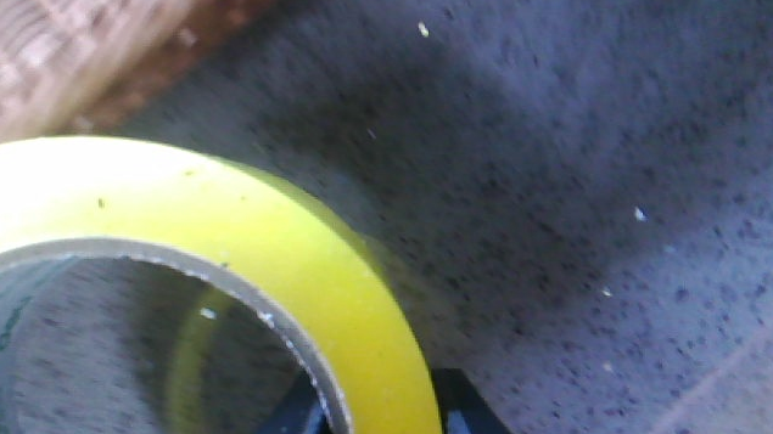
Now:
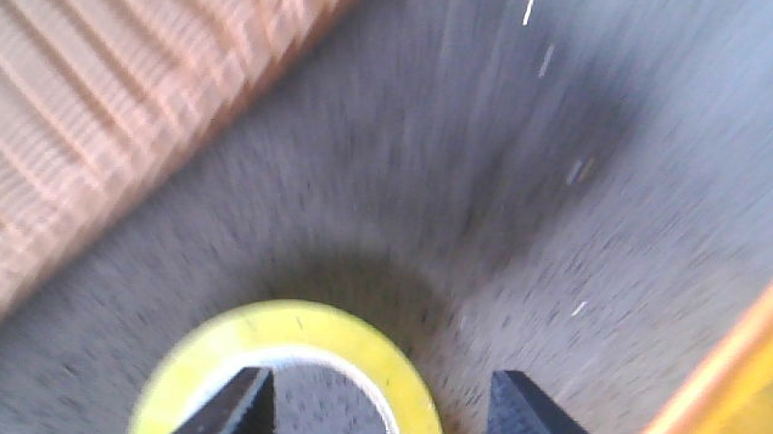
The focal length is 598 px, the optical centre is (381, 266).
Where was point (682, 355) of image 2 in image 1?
out of view
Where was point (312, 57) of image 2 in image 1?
out of view
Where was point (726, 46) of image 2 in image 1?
out of view
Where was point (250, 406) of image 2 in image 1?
on the gripper
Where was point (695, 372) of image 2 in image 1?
out of view
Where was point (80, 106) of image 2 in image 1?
out of view
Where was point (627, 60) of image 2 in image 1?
out of view
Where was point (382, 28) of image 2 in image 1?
out of view
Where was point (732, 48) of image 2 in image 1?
out of view
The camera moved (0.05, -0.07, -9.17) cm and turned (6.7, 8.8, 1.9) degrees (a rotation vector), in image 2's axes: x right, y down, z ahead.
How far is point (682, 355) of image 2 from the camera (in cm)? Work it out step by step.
Same point in image 1: out of view, so can't triangulate
Depth ≈ 25.6 cm
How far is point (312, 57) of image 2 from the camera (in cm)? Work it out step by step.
Same point in image 1: out of view, so can't triangulate
Depth ≈ 28.6 cm
